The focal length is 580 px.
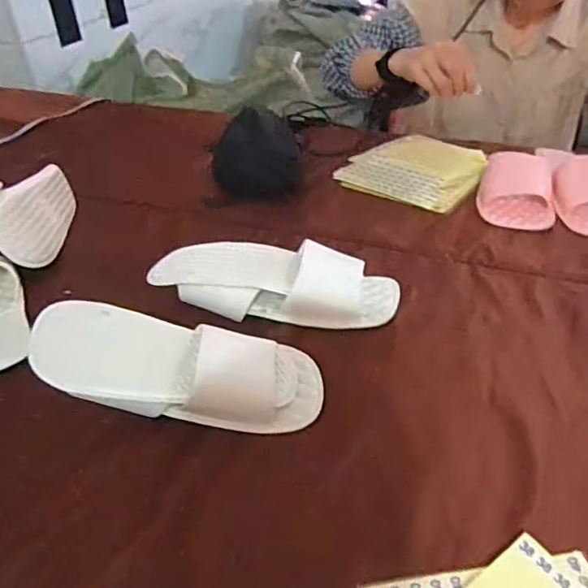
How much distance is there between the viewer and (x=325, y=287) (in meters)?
0.622

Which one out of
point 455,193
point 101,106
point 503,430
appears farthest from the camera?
point 101,106

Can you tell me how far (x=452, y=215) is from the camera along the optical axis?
809mm

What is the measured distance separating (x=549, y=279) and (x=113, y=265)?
55.4 centimetres

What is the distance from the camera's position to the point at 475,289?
2.177ft

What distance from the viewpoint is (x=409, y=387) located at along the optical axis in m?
0.543

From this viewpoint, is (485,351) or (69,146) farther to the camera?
(69,146)

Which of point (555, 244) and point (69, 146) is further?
point (69, 146)

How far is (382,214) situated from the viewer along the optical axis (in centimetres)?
81.8

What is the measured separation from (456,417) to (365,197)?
0.428m

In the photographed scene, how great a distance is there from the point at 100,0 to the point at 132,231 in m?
1.536

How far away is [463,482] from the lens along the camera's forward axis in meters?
0.462

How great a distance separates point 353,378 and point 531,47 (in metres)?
0.819

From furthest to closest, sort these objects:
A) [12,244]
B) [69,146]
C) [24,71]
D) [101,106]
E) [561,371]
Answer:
[24,71] > [101,106] > [69,146] > [12,244] > [561,371]

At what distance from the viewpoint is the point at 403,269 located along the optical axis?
0.710m

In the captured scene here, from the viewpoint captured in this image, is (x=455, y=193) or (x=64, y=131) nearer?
(x=455, y=193)

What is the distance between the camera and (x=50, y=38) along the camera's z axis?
187.0 cm

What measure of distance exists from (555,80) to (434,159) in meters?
0.315

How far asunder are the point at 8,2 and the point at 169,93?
0.532 meters

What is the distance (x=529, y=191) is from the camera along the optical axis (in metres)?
0.813

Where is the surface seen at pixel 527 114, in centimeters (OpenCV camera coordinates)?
(44.4, -34.0, 110.6)

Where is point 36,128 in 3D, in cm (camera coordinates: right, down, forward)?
(-51.1, -32.9, 115.8)

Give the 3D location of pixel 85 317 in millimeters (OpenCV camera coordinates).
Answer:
(-188, 22, 527)
